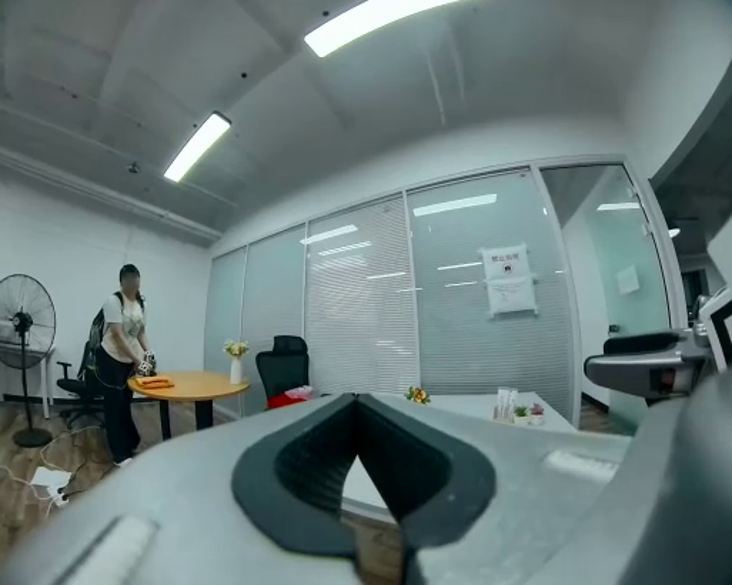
Q1. Work out whether pixel 214,258 or pixel 173,224 is the more distant one.
A1. Of the pair pixel 214,258 and pixel 173,224, the one farther out is pixel 214,258.

Q2. which is nearer, pixel 468,287 or pixel 327,170
A2. Looking at pixel 468,287 and pixel 327,170, the camera sits closer to pixel 468,287.

Q3. Find the depth of pixel 524,196.
A3. Seen from the camera, pixel 524,196 lies at a depth of 1.34 m.

Q4. What's the camera's distance to pixel 455,248?
A4. Relative to the camera, pixel 455,248 sits at a depth of 1.52 m.

Q5. How far does pixel 387,237 lie from the point of view of this shot?
A5. Pixel 387,237 appears at a camera distance of 1.77 m.

Q6. Checking: how far is pixel 468,287 from pixel 327,170?
A6. The distance separating pixel 468,287 and pixel 327,170 is roughly 1.92 m.

